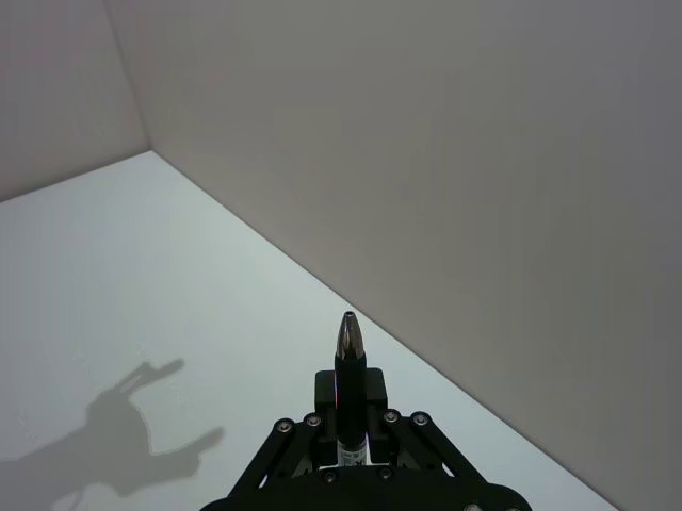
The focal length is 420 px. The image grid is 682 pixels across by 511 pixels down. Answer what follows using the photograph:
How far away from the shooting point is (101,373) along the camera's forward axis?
0.49 metres

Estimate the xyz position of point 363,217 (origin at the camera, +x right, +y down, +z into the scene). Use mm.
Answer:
(27, -41, 450)

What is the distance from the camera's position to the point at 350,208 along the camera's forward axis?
45.9cm

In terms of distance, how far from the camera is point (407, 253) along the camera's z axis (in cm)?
42.5

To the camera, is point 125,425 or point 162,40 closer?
point 125,425

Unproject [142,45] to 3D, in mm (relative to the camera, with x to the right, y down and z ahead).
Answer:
(-308, -332, 653)

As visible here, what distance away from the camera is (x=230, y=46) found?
18.82 inches

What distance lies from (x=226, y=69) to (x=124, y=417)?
41.7 cm

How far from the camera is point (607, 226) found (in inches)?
10.25

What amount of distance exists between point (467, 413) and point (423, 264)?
0.17 meters

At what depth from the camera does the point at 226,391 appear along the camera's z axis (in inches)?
18.52

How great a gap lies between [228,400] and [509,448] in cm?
29.9

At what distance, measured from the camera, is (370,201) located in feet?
1.41

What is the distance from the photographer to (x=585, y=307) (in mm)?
300

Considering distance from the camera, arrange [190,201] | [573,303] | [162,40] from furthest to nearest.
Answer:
[190,201], [162,40], [573,303]

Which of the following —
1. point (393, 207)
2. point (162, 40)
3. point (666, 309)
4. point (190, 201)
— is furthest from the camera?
point (190, 201)

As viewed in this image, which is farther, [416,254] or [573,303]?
[416,254]

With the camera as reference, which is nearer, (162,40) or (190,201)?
(162,40)

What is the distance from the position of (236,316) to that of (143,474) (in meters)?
0.20

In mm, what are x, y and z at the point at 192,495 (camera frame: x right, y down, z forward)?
(-139, 228, 395)

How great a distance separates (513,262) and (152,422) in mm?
395

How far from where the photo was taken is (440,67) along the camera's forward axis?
0.30 meters

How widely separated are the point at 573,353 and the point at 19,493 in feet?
1.69
